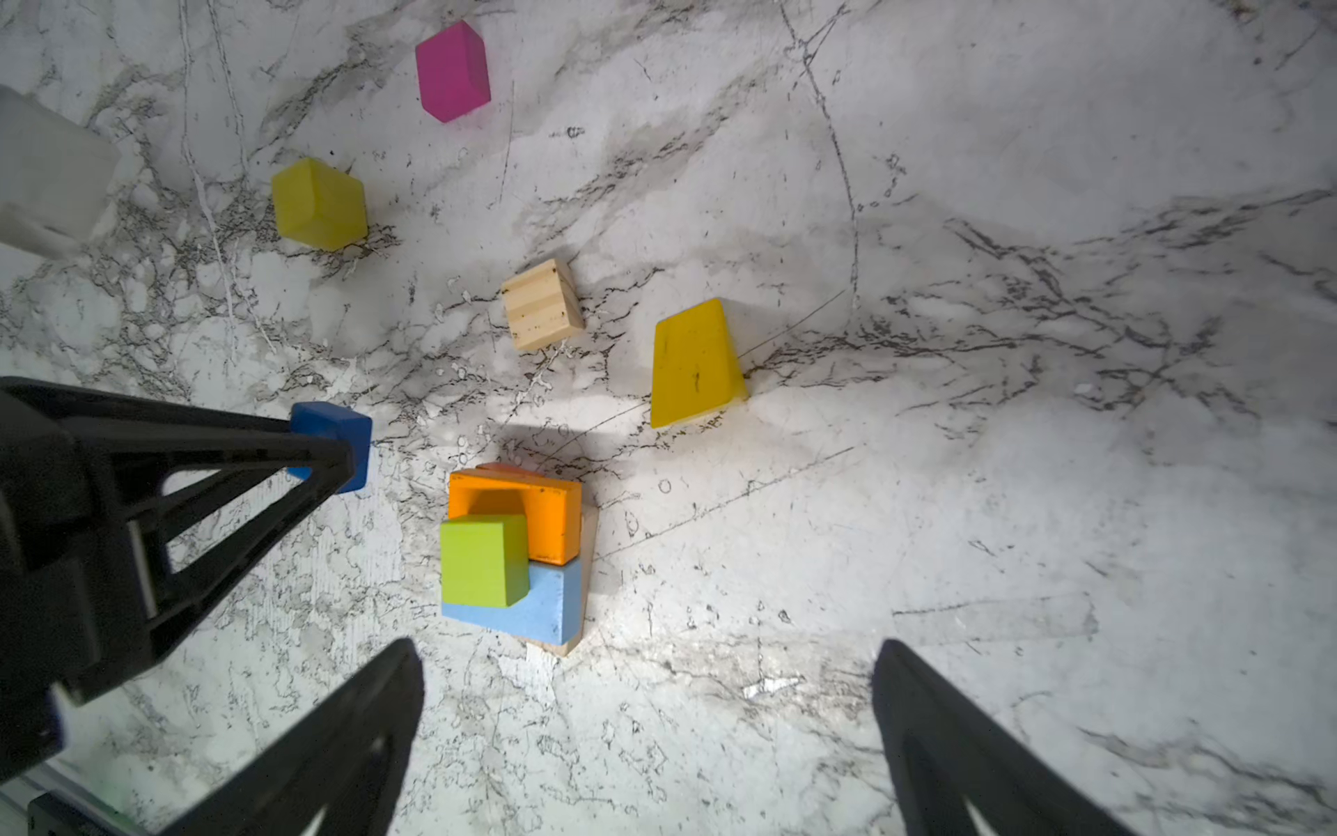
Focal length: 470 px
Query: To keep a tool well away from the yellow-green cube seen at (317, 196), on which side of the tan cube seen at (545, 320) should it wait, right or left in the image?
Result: right
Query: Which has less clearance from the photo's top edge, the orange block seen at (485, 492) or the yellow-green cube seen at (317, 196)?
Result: the yellow-green cube
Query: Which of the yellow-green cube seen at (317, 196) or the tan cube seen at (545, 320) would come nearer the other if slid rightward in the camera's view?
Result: the yellow-green cube
